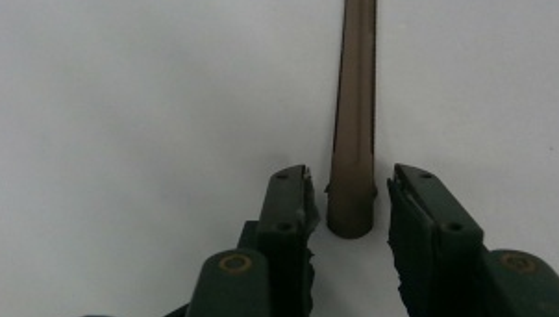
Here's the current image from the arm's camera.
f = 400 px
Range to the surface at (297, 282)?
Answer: 7.4 centimetres
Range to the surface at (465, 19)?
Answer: 10.9 centimetres
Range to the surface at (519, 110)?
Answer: 10.8 centimetres
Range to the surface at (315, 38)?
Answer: 11.7 centimetres
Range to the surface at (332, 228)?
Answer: 12.0 centimetres
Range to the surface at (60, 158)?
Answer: 13.5 centimetres
